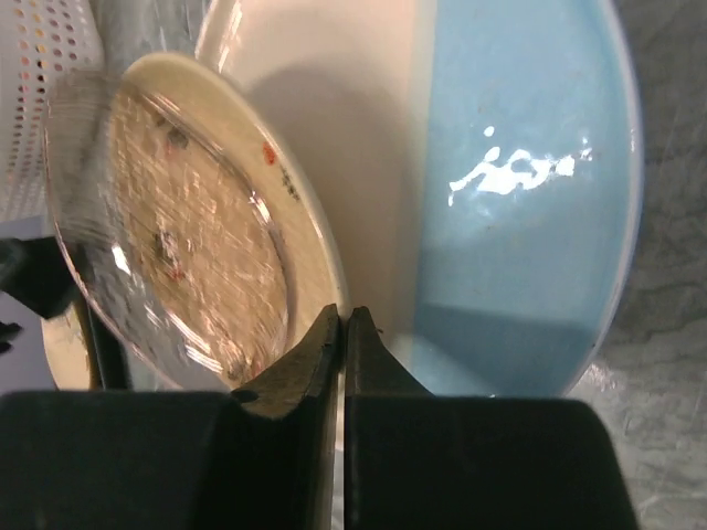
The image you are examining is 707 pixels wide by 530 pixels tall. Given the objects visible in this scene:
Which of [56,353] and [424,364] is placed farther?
[56,353]

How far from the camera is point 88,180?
19.9 cm

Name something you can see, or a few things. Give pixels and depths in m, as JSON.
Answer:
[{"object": "blue plate", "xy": [530, 188], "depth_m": 0.142}, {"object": "tan plate", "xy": [188, 243], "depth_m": 0.201}]

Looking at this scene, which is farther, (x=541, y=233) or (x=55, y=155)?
(x=55, y=155)

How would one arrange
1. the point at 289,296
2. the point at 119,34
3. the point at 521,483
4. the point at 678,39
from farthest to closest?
1. the point at 119,34
2. the point at 289,296
3. the point at 678,39
4. the point at 521,483

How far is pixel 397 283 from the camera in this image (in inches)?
7.80

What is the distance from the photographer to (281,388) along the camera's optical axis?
0.259ft

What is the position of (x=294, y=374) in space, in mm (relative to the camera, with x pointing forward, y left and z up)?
(87, 14, -22)

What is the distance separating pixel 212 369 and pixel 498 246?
145 millimetres

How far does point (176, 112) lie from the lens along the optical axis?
6.67 inches

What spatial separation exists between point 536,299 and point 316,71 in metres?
0.140

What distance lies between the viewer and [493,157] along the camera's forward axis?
0.150 metres

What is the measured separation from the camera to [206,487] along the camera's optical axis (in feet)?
0.102

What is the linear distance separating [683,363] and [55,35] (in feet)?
1.584

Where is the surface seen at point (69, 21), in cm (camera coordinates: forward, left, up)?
(37.0, 25.2, 20.8)

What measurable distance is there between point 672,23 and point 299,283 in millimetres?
149

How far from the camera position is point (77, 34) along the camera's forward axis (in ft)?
1.233

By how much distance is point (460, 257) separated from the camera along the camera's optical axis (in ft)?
0.557
